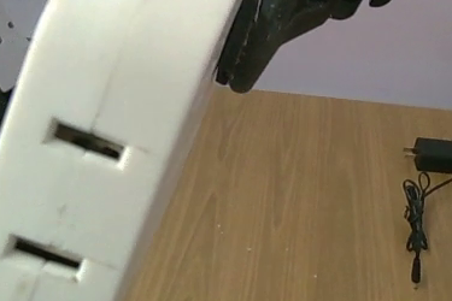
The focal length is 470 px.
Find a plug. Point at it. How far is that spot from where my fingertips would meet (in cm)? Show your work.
Where the fingertips would meet: at (282, 281), depth ≈ 9.6 cm
Plug: at (440, 157), depth ≈ 54.2 cm
Forward = object depth - fingertip depth = 54.2 - 9.6 = 44.6 cm
Right of the fingertips ≈ 18.4 cm
Down from the fingertips ≈ 1.0 cm
Distance = √(forward² + right² + down²) = √(44.6² + 18.4² + 1.0²) = 48.3 cm
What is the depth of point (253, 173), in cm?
53.2
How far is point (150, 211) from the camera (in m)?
0.05
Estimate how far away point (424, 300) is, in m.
0.42
